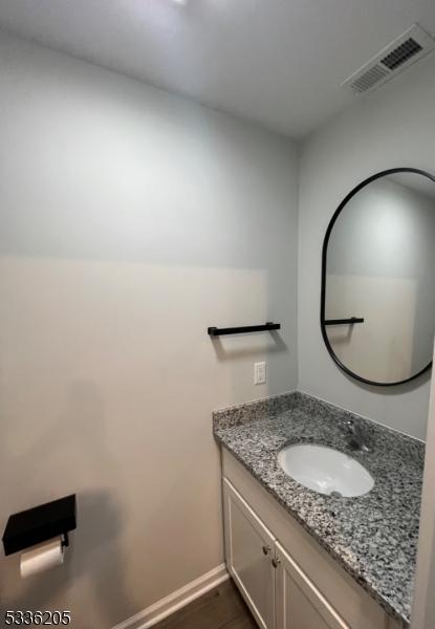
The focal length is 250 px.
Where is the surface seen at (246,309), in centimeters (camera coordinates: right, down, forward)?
(16, -3, 135)

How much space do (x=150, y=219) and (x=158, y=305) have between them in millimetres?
379

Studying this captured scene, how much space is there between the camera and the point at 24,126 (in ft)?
2.85

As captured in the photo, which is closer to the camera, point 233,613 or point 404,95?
point 404,95

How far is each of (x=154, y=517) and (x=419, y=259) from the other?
5.41 feet

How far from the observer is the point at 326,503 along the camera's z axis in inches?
33.5

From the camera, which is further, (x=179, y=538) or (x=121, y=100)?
(x=179, y=538)

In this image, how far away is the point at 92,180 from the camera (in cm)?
98

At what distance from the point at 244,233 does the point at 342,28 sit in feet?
2.52

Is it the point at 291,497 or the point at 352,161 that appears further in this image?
the point at 352,161

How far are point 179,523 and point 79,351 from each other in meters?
1.01

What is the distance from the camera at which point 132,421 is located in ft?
3.63

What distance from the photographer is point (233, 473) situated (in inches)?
49.2

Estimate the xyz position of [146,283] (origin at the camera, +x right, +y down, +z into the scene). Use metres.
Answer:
(-0.31, -0.14, 1.10)

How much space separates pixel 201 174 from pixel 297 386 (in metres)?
1.33

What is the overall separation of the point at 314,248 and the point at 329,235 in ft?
0.37

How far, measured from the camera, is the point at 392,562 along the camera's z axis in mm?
659

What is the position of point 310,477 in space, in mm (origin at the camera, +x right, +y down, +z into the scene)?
(445, 777, 1184)

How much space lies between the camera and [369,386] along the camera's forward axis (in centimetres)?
120

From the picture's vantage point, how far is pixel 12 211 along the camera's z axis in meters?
0.87

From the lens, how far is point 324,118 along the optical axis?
1.27 metres
